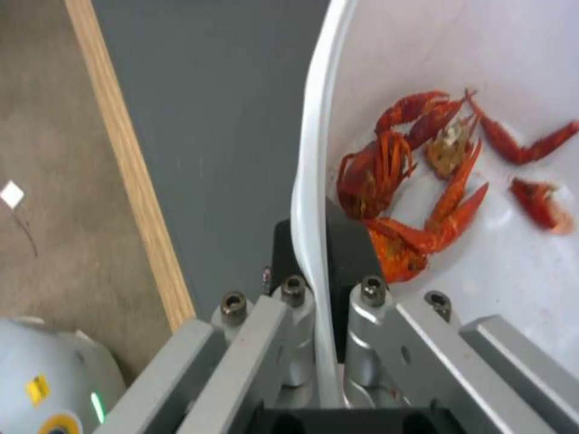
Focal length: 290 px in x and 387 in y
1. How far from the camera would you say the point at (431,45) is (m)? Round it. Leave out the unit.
0.17
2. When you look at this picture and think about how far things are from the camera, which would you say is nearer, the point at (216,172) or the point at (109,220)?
point at (216,172)
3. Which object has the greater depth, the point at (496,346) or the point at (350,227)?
point at (350,227)
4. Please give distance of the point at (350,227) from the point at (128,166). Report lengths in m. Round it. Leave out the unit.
0.14
